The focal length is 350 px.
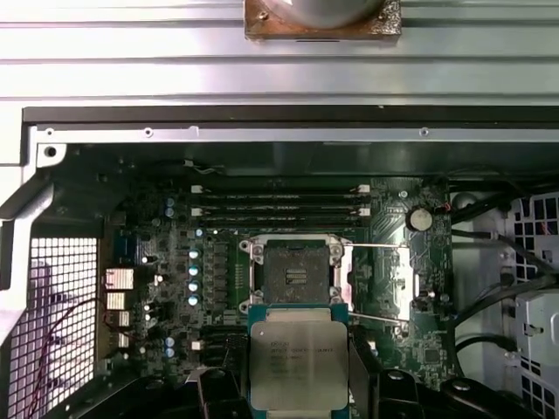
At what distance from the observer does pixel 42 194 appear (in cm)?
18.5

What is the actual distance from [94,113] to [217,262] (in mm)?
172

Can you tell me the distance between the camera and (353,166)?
0.930ft

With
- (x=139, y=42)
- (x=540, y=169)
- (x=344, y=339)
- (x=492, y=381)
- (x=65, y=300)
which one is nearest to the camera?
(x=344, y=339)

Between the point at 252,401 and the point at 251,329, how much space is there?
0.031m

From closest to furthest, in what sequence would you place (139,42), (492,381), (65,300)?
(65,300) → (492,381) → (139,42)

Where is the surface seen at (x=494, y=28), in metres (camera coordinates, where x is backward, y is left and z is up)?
(-0.347, -0.220, 0.188)

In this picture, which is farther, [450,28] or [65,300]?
[450,28]

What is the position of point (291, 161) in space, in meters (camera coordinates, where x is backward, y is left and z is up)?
(-0.266, -0.010, 0.040)

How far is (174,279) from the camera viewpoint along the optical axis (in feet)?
1.031

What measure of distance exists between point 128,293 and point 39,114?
0.170 metres

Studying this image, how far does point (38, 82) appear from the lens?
342mm

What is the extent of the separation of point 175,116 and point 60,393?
20.2 centimetres

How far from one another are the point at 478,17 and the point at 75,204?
406 millimetres

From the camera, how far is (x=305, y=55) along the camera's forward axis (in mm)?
346

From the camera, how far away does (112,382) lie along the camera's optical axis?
0.286m

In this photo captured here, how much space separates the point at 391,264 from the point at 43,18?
0.420 metres

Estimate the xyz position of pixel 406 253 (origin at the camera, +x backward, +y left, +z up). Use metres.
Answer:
(-0.312, -0.116, -0.036)

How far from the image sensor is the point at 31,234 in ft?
0.613

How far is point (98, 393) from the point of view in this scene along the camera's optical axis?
0.886 feet

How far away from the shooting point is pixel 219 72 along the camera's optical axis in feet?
1.130

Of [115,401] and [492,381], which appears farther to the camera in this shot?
[492,381]

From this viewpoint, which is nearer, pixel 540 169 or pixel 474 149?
pixel 474 149
